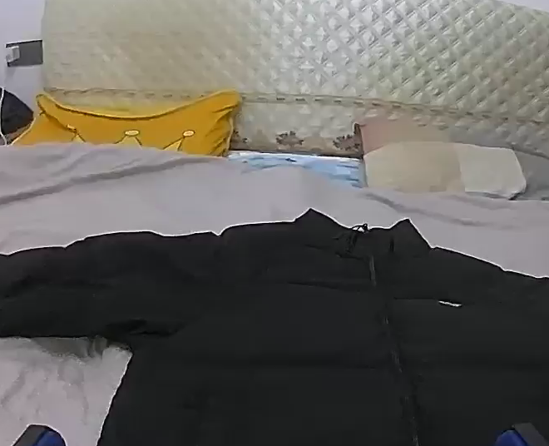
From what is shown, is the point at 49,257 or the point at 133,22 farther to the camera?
the point at 133,22

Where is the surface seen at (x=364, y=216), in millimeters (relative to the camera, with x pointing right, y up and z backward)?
(175, 13, -986)

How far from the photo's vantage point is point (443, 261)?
0.76 meters

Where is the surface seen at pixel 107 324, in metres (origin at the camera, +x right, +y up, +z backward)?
(-0.198, -0.118, -0.577)

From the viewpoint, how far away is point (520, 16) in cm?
128.0

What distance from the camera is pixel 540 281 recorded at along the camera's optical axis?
0.73 m

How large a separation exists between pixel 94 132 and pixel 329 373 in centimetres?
106.6

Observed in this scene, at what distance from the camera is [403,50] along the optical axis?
4.474ft

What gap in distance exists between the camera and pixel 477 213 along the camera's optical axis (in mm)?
1035

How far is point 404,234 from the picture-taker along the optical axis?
821mm

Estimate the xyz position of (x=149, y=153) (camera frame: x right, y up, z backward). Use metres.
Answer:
(-0.298, 0.169, -1.192)

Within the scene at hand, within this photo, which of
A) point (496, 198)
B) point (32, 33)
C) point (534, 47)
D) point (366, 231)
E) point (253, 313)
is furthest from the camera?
point (32, 33)

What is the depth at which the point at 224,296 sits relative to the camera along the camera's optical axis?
64.1 centimetres

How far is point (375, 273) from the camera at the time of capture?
731 millimetres

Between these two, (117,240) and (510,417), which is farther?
(117,240)

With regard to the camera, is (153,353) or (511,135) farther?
(511,135)

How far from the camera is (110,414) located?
1.463ft

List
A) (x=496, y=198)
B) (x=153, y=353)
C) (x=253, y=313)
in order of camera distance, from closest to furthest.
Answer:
(x=153, y=353) < (x=253, y=313) < (x=496, y=198)

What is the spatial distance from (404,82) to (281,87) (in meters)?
0.35

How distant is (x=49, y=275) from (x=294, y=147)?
981mm

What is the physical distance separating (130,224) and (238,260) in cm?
30.6

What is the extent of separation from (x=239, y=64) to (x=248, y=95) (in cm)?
9.4

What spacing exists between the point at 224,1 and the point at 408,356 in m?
1.18
